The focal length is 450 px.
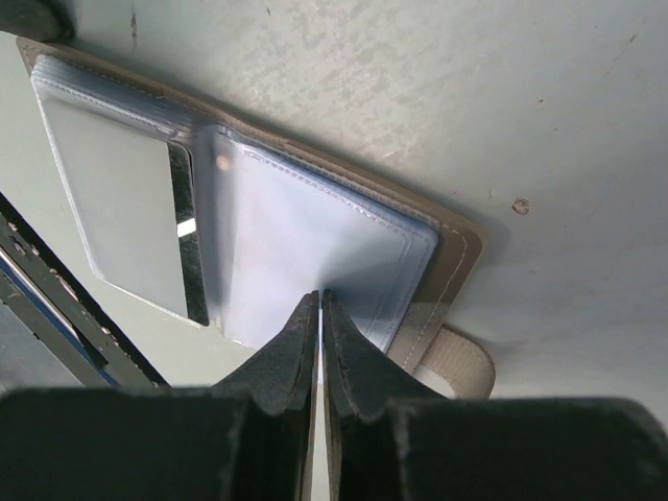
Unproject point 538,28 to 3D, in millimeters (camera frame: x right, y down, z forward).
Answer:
(38, -41, 83)

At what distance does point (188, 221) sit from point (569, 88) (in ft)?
0.363

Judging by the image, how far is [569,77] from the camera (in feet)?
0.279

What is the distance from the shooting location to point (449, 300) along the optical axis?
127mm

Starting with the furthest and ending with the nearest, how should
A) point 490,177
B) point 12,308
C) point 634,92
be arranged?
point 12,308
point 490,177
point 634,92

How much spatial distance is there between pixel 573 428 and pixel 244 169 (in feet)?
0.366

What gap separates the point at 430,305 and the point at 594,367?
0.152ft

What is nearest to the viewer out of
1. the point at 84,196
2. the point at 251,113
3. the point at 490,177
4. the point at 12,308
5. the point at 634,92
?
the point at 634,92

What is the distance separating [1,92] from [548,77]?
202mm

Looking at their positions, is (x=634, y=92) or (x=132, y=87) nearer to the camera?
(x=634, y=92)

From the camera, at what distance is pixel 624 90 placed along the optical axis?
82mm

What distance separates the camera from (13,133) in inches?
7.67

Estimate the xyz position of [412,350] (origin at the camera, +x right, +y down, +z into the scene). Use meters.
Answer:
(0.025, 0.032, 0.143)

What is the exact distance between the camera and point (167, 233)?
0.501 ft

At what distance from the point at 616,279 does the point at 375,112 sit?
6.8 cm

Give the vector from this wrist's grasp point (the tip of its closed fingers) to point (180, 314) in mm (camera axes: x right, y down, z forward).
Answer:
(-59, 10, 35)

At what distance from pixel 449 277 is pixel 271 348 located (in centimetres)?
5.3

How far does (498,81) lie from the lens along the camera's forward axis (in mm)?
91

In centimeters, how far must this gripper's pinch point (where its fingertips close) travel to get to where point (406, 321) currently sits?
2.9

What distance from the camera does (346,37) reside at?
0.100 metres

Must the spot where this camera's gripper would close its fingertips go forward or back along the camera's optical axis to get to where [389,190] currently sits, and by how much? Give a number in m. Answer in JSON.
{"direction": "back", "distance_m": 0.033}

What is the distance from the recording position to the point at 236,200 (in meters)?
0.137

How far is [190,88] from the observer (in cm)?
13.0

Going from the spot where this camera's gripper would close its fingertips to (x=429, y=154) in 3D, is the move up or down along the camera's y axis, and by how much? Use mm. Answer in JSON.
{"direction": "up", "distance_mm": 40}

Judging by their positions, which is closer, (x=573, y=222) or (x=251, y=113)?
(x=573, y=222)

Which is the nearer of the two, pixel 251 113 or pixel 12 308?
pixel 251 113

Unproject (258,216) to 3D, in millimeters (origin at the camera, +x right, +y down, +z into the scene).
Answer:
(-23, -10, 137)
